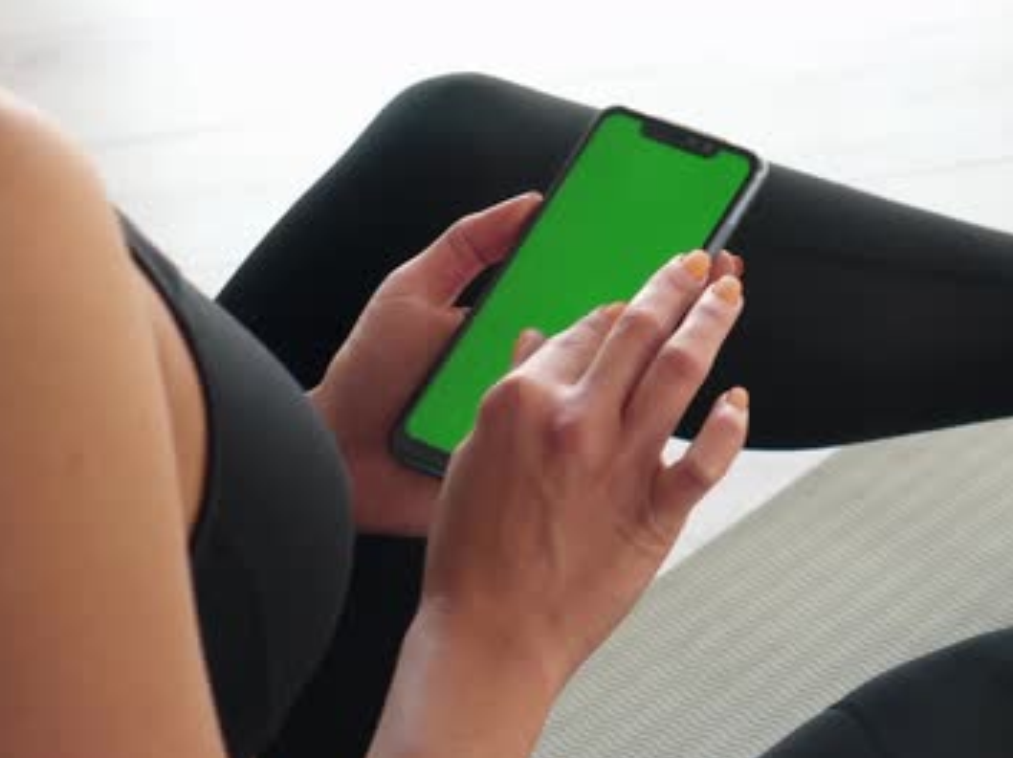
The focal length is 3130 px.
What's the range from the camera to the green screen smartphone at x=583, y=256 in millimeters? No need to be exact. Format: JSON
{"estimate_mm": 1004}
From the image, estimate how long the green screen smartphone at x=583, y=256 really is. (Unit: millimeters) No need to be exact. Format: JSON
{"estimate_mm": 143}
